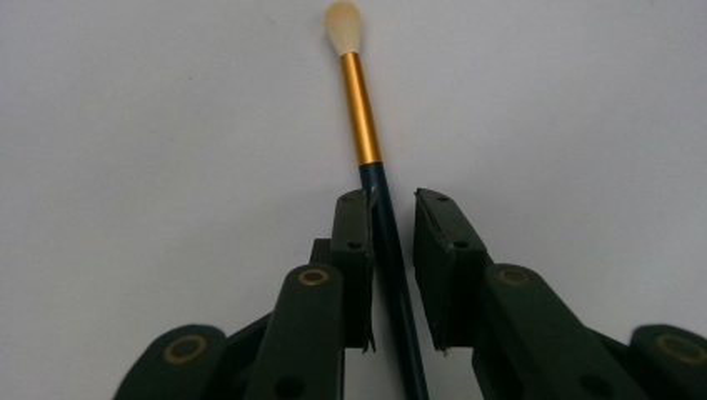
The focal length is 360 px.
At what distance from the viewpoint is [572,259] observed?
0.110 metres

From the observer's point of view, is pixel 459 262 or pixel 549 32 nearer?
pixel 459 262

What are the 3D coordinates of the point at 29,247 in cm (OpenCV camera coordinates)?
(-10.2, 1.5, 11.2)

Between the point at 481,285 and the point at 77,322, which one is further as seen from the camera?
the point at 77,322

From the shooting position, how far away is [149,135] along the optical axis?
116mm

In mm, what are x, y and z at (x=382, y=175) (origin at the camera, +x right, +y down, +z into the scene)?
(8, -7, 106)

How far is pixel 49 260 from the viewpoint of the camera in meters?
0.112

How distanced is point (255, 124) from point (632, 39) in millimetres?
126

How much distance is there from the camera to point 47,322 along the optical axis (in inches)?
4.31

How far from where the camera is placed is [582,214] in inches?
4.39

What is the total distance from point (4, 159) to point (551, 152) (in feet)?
0.573

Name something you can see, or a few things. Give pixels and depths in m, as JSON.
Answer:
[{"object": "brush", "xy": [372, 157], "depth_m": 0.108}]

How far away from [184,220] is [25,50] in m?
0.080

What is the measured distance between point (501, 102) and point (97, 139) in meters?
0.131

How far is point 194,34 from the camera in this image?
120 mm

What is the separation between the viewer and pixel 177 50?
0.119m

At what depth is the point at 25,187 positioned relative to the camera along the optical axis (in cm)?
11.5
